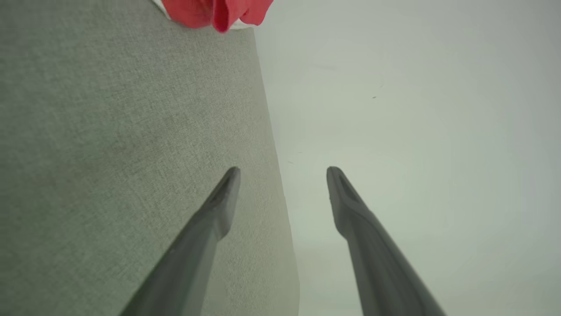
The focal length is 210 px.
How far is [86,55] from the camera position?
0.342 feet

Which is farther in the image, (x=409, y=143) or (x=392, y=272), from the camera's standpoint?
(x=409, y=143)

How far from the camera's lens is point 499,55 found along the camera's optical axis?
1.506 ft

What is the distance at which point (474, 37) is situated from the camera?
1.490ft

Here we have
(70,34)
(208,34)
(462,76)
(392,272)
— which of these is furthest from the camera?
(462,76)

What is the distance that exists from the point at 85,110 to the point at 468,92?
2.337ft

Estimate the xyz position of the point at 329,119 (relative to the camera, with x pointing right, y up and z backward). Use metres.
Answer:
(0.136, 0.135, -0.596)

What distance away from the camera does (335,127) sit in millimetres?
604

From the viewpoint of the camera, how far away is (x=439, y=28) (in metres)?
0.459

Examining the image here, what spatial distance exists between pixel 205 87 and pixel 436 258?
3.137ft

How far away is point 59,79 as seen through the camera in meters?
0.094

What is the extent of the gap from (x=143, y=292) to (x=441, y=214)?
0.845 meters

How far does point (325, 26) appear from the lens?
0.493m

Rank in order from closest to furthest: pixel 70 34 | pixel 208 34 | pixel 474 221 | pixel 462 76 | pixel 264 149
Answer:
pixel 70 34
pixel 208 34
pixel 264 149
pixel 462 76
pixel 474 221

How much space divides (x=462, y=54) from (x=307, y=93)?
37.3cm

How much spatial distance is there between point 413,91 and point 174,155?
588 millimetres

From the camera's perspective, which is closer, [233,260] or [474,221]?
[233,260]

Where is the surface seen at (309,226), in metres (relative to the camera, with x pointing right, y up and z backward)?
(0.109, -0.223, -0.799)

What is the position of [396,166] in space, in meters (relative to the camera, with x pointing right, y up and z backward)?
(0.347, 0.000, -0.631)

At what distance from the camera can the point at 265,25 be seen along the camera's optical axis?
50.8 centimetres

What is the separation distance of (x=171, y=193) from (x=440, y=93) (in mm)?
639

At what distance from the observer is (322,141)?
0.630 meters

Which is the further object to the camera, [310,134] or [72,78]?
[310,134]
